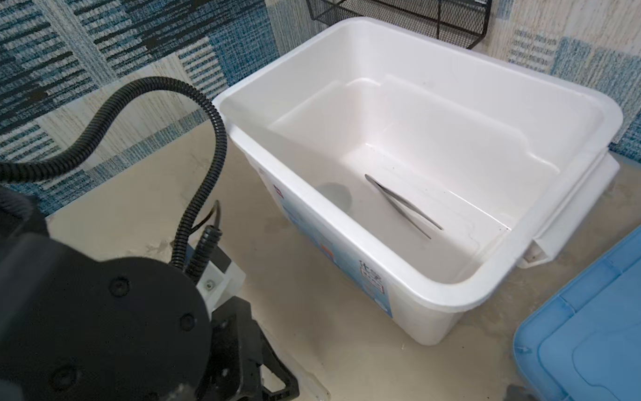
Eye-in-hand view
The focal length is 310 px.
For this image, determine the depth of the spot at pixel (267, 283).
1: 0.228 metres 2: 0.405 metres
=> 2: 0.405 metres
How far is the spot at pixel (16, 261) from the metal tweezers at (403, 208)?
1: 0.390 metres 2: 0.760 metres 3: 2.889 metres 4: 1.482 metres
=> 1: 0.390 metres
how far away is the metal tweezers at (403, 208) from the camera in this shot
1: 1.834 metres 2: 0.887 metres 3: 0.429 metres 4: 3.794 metres
=> 3: 0.429 metres
